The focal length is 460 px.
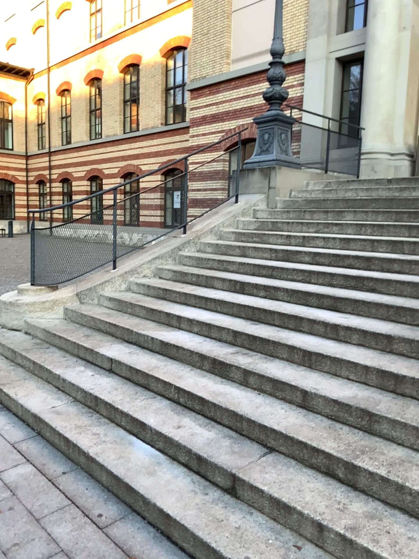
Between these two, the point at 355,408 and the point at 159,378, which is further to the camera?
the point at 159,378

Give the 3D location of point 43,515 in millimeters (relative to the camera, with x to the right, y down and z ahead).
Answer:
(-884, 1296, 2471)

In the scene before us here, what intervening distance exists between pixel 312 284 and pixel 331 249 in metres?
0.66

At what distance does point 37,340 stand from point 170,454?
252cm

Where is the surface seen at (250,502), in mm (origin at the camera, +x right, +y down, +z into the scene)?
(214, 1158, 2334)

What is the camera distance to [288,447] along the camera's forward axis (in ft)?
8.38

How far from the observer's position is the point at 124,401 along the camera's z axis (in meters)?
3.31

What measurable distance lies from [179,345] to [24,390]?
135 cm

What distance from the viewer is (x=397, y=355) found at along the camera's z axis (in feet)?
9.73

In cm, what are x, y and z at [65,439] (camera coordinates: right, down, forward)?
(-96, 111, 310)

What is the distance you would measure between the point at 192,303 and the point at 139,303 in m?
0.68

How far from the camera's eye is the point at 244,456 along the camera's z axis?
254 cm

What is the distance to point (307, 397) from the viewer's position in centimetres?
284

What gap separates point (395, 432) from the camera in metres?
2.44

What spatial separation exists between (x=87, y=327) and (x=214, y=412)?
211 cm

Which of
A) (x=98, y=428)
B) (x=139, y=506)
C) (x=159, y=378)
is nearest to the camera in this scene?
(x=139, y=506)

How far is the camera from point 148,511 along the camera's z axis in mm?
2449

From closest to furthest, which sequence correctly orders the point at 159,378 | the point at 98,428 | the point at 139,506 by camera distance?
the point at 139,506 → the point at 98,428 → the point at 159,378

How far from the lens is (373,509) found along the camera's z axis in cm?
211

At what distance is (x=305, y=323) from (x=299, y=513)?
1706 millimetres

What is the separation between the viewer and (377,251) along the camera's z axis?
171 inches
